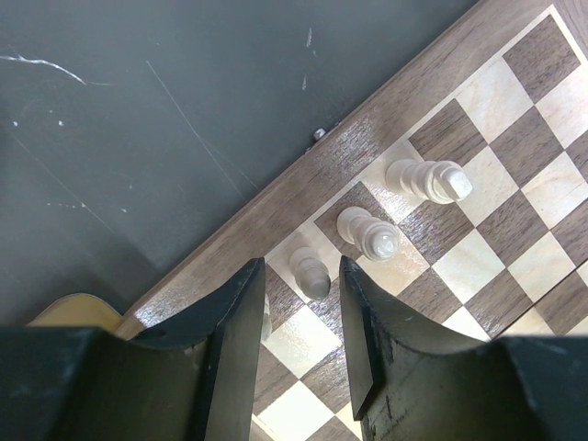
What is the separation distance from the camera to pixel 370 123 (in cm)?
17.2

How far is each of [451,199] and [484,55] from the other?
0.090 m

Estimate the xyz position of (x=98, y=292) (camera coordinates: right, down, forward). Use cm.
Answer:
(-11.0, 3.9, 19.6)

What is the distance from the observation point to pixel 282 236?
17.7cm

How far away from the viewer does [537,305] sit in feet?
0.651

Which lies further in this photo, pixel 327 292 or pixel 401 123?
pixel 401 123

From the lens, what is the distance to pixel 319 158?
173 mm

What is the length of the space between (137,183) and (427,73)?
157 millimetres

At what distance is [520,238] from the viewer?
190 mm

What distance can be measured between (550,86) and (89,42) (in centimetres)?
23.1

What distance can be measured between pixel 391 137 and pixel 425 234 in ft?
0.173

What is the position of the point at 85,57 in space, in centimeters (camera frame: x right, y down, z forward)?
(-10.6, -8.1, 17.6)

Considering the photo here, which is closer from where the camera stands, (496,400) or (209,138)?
(496,400)

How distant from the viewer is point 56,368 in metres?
0.033

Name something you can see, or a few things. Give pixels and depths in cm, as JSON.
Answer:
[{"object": "cream pawn", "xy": [310, 273], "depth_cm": 15.3}]

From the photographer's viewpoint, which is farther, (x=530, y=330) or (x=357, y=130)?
(x=530, y=330)

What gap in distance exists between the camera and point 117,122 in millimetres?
183

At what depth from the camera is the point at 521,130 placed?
0.592 ft
